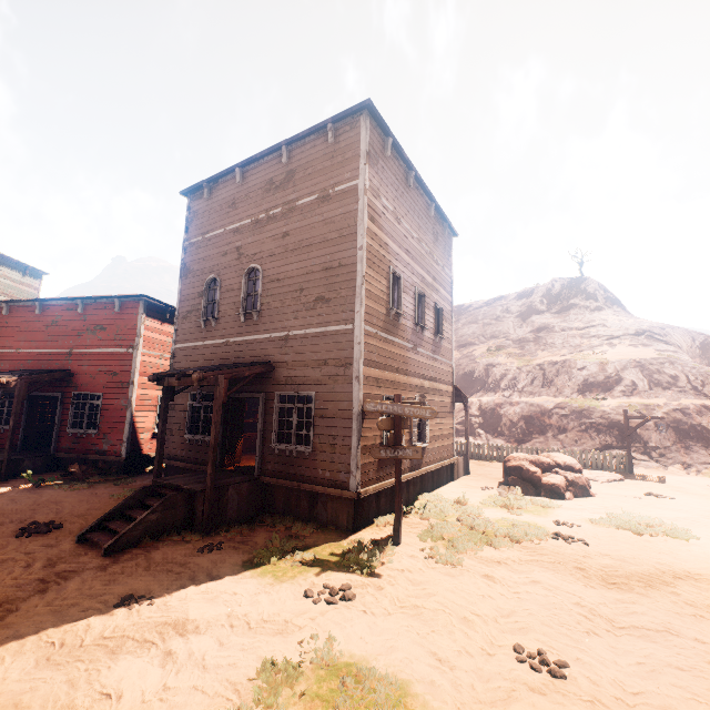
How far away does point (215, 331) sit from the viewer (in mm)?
11922

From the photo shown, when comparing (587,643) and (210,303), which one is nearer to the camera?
(587,643)

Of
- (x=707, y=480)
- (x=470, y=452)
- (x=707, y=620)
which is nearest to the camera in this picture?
(x=707, y=620)

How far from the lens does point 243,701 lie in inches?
145

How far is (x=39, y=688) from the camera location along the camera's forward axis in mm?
3682

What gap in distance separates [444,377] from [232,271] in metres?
8.97

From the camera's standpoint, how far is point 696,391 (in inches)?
882

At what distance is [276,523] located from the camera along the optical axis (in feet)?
28.6

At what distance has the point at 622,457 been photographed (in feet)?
56.9

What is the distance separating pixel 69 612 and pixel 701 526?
46.4ft

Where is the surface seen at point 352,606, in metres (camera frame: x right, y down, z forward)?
(-0.04, 3.81, 5.38)

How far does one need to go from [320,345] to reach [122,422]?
358 inches

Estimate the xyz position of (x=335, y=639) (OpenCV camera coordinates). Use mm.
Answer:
(-252, 3688, 4602)

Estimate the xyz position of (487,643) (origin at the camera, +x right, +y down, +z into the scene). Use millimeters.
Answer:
(1752, 3819, 4691)

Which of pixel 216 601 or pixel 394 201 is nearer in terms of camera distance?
pixel 216 601

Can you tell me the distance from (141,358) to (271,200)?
8.00 meters

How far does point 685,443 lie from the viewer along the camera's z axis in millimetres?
18438

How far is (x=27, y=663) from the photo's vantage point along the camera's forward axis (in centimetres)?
402

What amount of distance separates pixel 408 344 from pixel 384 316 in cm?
179

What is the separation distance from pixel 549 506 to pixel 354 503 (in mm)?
6619

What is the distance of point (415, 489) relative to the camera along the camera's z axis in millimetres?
11609

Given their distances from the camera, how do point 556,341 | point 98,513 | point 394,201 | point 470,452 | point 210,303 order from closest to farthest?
point 98,513
point 394,201
point 210,303
point 470,452
point 556,341

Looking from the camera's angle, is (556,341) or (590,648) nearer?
(590,648)
